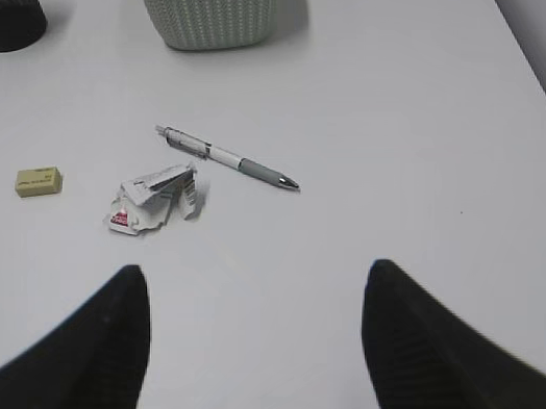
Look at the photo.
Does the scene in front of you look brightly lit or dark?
The scene looks brightly lit, with a pale, evenly lit tabletop.

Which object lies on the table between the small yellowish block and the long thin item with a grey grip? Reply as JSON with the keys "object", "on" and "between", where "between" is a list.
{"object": "crumpled paper", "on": "table", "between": ["small yellowish block", "pen"]}

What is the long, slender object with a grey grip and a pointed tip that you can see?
It is a pen.

Who's closer to the camera, the spot at (506, 3) or the waste paper near (153, 199)?
the waste paper near (153, 199)

Does the spot at (152, 386) lie farther from the camera than the spot at (404, 336)?
yes

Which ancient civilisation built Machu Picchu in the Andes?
Machu Picchu was built by the Inca civilisation in the 15th century.

Find the distance between the silver pen near (227, 157) and the camera.
around 0.437 m

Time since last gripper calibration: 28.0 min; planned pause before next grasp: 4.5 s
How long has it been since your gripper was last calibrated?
28.0 minutes

